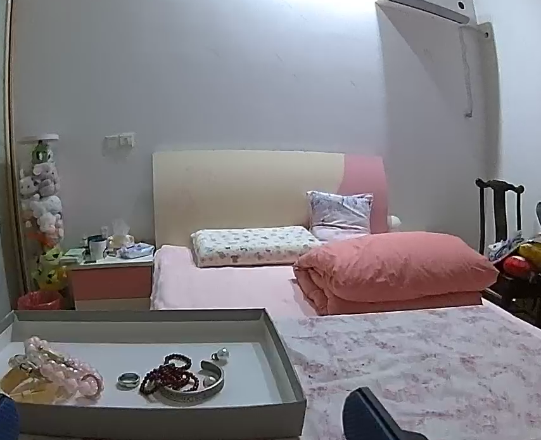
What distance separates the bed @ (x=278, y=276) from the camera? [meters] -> 1.78 meters
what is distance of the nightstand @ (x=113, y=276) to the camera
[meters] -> 1.92 meters
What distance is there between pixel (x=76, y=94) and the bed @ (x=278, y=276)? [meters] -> 1.62 meters
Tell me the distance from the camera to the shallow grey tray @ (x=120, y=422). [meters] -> 0.24 meters
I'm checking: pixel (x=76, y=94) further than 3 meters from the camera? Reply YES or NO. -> NO
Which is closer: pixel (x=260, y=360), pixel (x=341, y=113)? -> Pixel (x=260, y=360)
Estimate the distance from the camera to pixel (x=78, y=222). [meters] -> 2.18 meters
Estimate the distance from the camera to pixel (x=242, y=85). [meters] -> 2.35 meters
